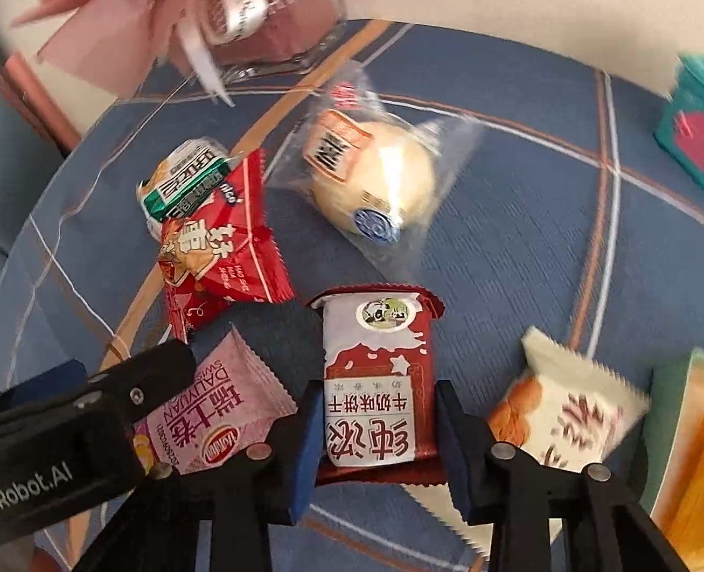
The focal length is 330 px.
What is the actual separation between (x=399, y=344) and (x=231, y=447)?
71mm

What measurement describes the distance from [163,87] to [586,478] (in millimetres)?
516

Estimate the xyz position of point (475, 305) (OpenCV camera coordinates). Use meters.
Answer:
(0.054, 0.008, 0.137)

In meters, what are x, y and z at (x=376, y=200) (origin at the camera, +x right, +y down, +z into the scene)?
(0.009, -0.034, 0.129)

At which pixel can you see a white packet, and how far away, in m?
(565, 413), 0.096 m

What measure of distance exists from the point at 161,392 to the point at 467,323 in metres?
0.12

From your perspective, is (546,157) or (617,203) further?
(546,157)

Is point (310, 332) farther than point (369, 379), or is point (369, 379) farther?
point (310, 332)

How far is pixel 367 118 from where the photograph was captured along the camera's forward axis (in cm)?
12.7

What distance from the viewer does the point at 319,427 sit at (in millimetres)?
98

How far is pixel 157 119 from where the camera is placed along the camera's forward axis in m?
0.28

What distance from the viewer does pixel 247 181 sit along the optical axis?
13.8cm

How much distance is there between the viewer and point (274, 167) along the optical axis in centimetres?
19.5

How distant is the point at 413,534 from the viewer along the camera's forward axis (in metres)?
0.10

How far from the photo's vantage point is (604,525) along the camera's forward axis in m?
0.04

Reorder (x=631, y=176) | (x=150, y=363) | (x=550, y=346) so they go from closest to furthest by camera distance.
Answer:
(x=150, y=363) → (x=550, y=346) → (x=631, y=176)

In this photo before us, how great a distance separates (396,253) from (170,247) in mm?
104

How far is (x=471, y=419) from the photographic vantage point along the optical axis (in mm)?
87
